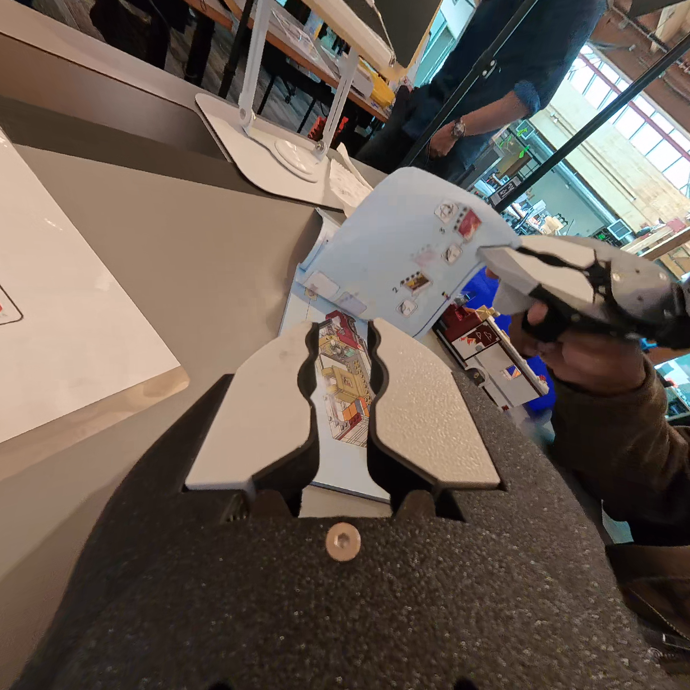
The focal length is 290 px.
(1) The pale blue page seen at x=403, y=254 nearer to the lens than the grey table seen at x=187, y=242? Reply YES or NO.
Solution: NO
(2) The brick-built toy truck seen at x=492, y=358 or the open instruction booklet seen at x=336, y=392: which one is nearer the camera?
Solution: the open instruction booklet
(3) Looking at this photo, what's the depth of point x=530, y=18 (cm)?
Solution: roughly 90.4 cm
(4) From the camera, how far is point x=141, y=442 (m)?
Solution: roughly 0.141 m
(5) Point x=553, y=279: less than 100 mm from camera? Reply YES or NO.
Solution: NO
